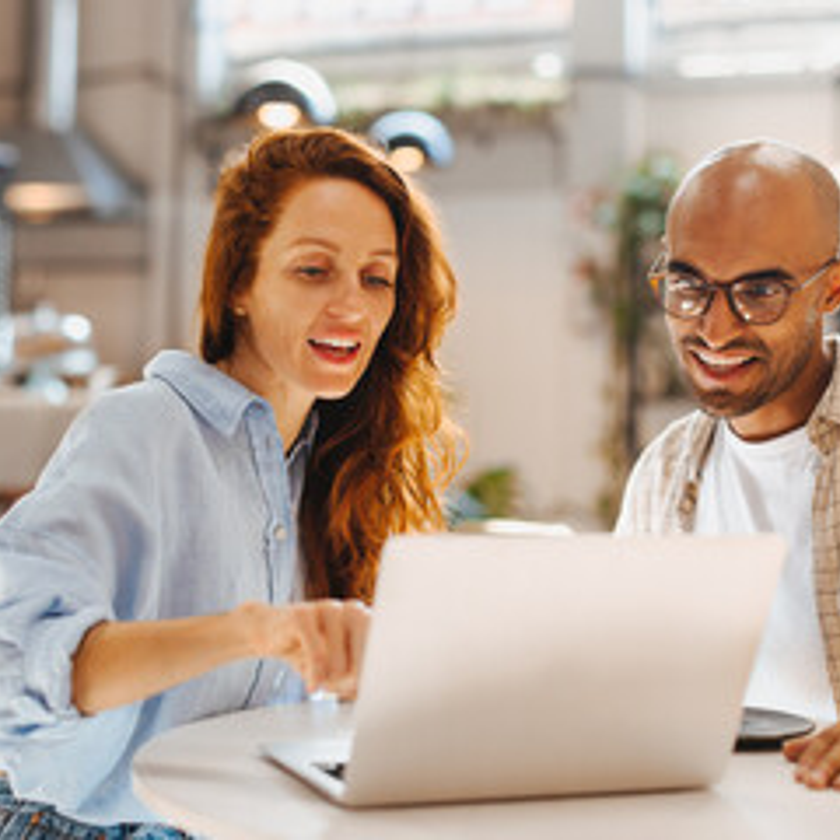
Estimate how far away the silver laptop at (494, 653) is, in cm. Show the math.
Edge pixels: (264, 748), (734, 748)
Physical size ≈ 35.8 cm
Size in pixels = 734 − 264 = 470 px
Focal length ≈ 1570 px
Distance = focal length × physical size ÷ size in pixels = 1570 × 35.8 ÷ 470 = 119.6 cm
